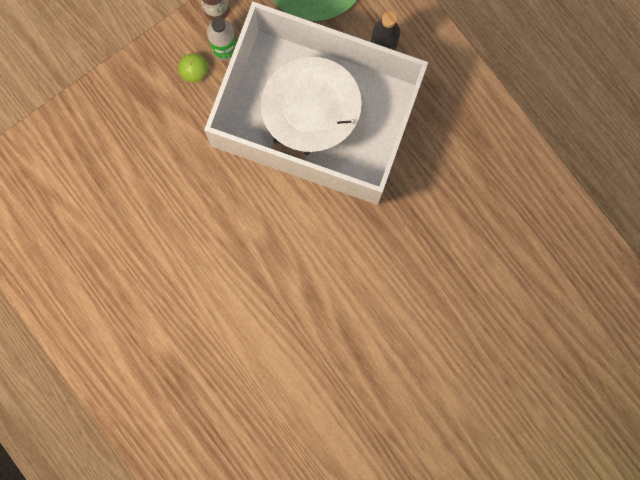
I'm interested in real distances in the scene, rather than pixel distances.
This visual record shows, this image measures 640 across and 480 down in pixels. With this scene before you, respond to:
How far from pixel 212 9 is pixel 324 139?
0.39m

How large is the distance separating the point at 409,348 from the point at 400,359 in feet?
0.10

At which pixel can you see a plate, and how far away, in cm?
(310, 104), 246.1 cm

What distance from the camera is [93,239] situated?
8.262ft

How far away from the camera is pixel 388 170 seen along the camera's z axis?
7.775 ft

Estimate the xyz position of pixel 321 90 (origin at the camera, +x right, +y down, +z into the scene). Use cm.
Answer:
(0.3, -32.9, 246.8)

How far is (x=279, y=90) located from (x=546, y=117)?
117.1cm

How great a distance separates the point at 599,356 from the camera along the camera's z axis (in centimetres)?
249.5

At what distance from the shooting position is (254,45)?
2572 mm

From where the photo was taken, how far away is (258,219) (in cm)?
252.7

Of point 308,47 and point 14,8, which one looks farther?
point 14,8

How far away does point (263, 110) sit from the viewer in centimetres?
245.1

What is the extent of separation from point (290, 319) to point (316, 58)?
582 mm

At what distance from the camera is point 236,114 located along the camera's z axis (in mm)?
2552

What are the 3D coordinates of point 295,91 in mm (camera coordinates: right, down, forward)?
(-54, -327, 2470)

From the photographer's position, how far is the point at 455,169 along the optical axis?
254.4 cm

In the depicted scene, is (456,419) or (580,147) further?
(580,147)
